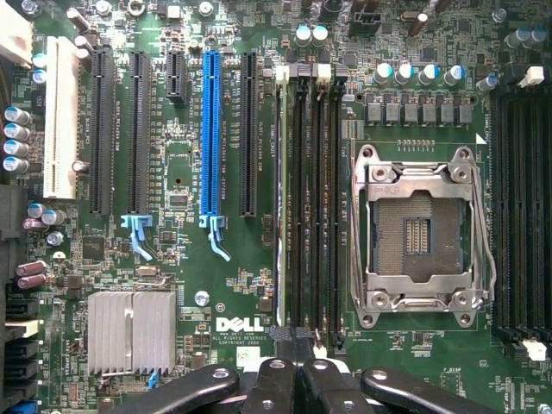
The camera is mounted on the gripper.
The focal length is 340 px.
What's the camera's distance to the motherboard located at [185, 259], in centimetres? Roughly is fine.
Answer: about 19 centimetres
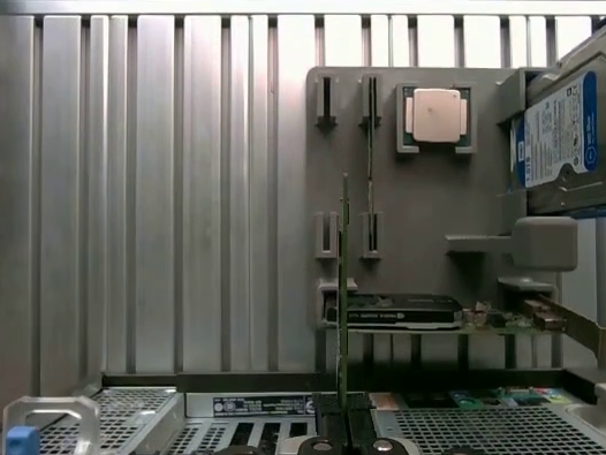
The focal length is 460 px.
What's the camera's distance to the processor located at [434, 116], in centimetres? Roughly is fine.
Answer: about 36 centimetres
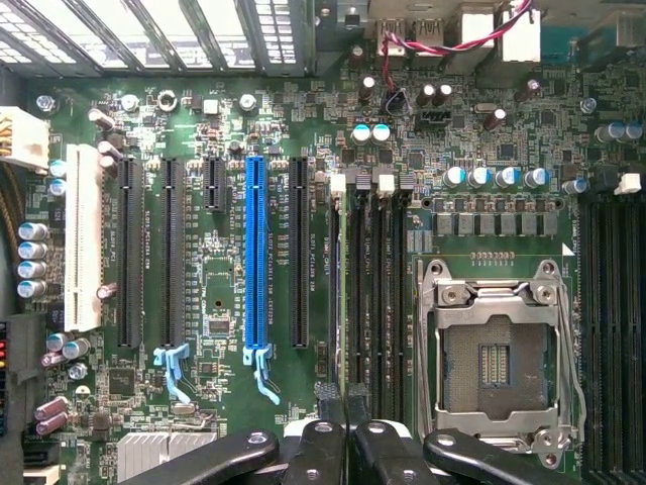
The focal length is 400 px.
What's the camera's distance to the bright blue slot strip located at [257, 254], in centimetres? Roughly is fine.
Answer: about 19 centimetres
